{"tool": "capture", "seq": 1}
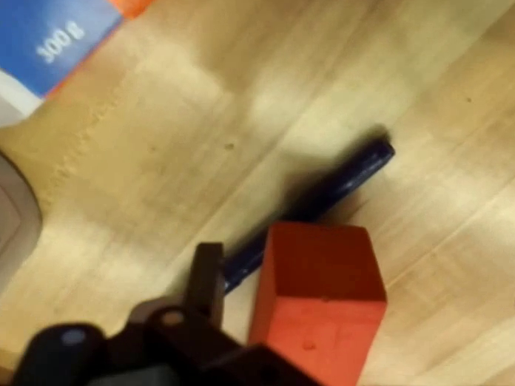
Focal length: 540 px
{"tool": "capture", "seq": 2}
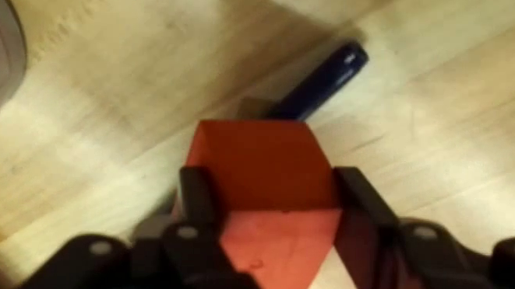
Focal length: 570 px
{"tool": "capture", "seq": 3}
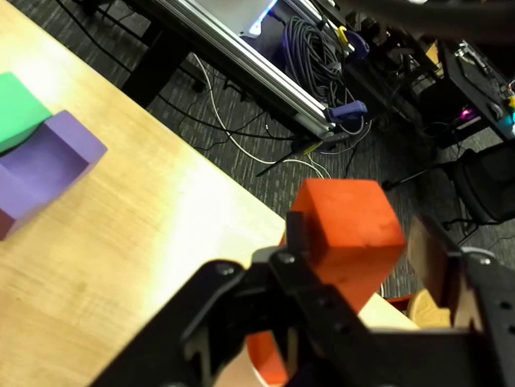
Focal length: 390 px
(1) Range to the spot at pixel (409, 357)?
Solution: 8.4 cm.
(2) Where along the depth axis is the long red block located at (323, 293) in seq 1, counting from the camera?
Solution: 16.8 cm.
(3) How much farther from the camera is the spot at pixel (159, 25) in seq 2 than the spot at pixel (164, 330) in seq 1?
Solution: 7.5 cm.
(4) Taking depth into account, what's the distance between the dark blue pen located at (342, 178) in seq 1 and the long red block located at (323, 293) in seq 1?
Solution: 4.5 cm.
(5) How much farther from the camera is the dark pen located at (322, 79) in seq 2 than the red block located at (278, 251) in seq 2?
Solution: 2.8 cm.
